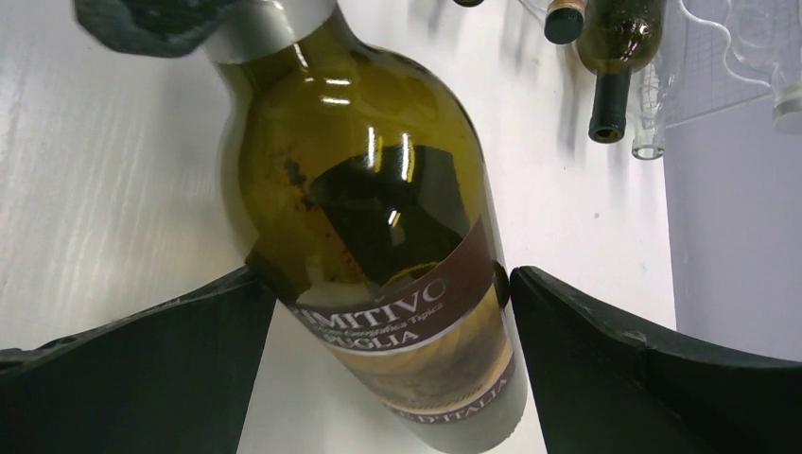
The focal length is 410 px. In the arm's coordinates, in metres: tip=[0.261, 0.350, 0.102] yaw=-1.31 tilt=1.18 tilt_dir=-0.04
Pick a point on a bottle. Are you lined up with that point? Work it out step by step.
Bottle: at (355, 182)
Spot straight below the gripper: (391, 275)
Gap right in the image ≈ -0.045 m
Gap up in the image ≈ 0.013 m
Image right, in the arm's axes = (cos(yaw), sin(yaw)) = (cos(-1.31), sin(-1.31)) = (0.258, -0.966)
Image up, in the arm's axes = (-sin(yaw), cos(yaw)) = (0.966, 0.258)
Move = gap right × image right + gap up × image up = -0.045 × (0.258, -0.966) + 0.013 × (0.966, 0.258) = (0.001, 0.047) m
New position = tip + move = (0.261, 0.350) + (0.001, 0.047) = (0.262, 0.397) m
Distance to move = √(0.001² + 0.047²) = 0.047 m
Lined up (within 0.02 m)? 0.047 ≥ 0.02, so no
